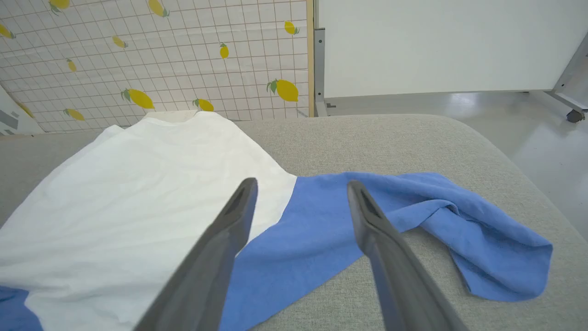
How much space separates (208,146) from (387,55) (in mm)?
871

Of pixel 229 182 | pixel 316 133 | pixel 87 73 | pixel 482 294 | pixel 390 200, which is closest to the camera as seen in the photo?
pixel 482 294

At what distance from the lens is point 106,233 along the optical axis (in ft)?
0.78

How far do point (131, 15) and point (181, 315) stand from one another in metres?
0.96

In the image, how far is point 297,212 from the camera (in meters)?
0.24

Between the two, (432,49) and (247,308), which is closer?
(247,308)

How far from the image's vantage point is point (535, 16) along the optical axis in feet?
2.63

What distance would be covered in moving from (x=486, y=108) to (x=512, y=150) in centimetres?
31.1

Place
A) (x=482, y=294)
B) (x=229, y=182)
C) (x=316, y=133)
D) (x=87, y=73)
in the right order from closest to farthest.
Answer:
1. (x=482, y=294)
2. (x=229, y=182)
3. (x=316, y=133)
4. (x=87, y=73)

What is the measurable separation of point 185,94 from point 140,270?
822 millimetres

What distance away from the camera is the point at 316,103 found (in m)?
1.01

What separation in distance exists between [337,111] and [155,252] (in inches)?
40.73

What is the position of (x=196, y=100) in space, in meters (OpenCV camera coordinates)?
(-0.388, -0.254, 0.897)

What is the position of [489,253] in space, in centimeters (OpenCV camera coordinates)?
(17.4, 8.0, 19.6)

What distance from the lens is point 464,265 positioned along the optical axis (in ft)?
0.64

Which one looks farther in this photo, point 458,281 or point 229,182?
point 229,182

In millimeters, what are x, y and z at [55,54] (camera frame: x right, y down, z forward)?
(-864, -401, 768)

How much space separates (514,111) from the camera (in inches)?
39.88

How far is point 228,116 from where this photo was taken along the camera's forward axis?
944 millimetres

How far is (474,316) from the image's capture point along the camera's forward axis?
6.69 inches

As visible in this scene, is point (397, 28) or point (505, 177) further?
point (397, 28)

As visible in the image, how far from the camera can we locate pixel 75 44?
75.0cm

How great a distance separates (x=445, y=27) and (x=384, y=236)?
1092 millimetres
